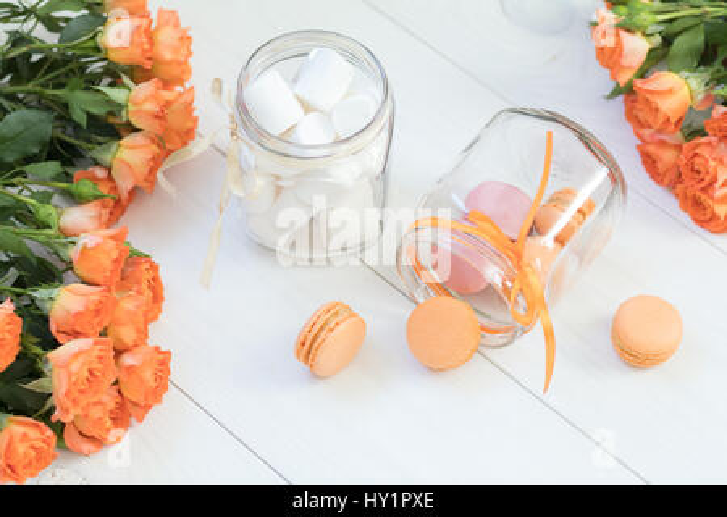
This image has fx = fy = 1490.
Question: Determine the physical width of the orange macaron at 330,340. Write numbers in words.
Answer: Four centimetres

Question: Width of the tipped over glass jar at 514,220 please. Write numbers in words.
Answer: Ten centimetres

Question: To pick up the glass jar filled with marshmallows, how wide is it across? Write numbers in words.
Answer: Nine centimetres

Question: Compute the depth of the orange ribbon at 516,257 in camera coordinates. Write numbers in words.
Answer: Eighty-eight centimetres

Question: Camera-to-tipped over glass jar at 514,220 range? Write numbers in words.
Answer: Eighty-eight centimetres

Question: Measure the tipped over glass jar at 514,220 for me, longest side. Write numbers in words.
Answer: Fourteen centimetres

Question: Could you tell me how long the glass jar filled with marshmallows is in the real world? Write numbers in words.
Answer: Fourteen centimetres

